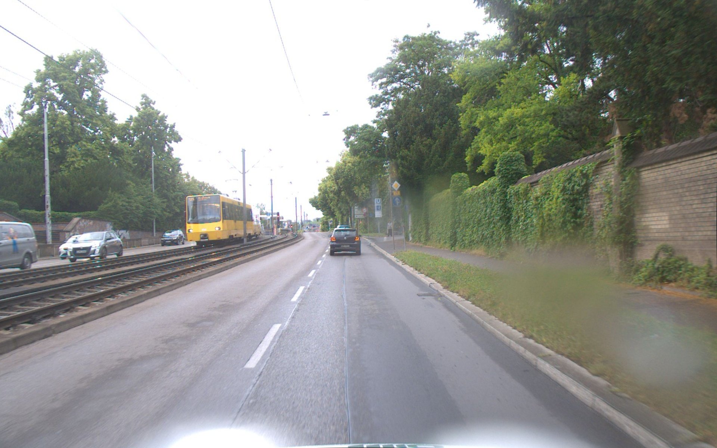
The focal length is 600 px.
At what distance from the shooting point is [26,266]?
75.9 feet

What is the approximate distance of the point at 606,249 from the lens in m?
14.2

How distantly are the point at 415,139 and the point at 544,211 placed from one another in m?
23.2

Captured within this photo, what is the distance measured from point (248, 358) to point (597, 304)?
5.49 meters

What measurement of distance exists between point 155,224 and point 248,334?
64.6 metres

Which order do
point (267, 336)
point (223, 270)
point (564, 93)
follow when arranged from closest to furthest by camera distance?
point (267, 336) → point (223, 270) → point (564, 93)

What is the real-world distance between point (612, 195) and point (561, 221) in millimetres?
2359

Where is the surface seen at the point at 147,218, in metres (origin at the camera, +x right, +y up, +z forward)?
(-23.51, 0.19, 65.33)

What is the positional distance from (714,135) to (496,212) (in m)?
12.2

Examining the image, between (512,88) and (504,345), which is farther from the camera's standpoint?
(512,88)

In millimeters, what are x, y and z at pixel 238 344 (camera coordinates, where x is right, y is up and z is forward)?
(-1724, -1609, 8228)

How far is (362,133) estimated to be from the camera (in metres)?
53.1

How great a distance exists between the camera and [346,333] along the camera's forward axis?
8821 mm

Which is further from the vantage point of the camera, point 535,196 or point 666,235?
point 535,196

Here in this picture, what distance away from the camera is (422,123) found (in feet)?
133

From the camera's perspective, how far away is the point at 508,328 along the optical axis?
28.1 feet

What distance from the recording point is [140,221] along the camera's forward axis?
2499 inches

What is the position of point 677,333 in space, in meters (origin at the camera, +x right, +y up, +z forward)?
(3.57, -1.23, 6.87)

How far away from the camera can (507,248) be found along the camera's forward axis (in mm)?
21316

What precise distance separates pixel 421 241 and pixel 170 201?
142 feet

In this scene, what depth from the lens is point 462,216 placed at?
28.4 metres

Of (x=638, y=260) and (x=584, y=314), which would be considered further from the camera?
(x=638, y=260)

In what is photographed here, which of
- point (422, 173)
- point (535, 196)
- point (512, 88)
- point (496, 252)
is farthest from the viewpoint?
point (422, 173)
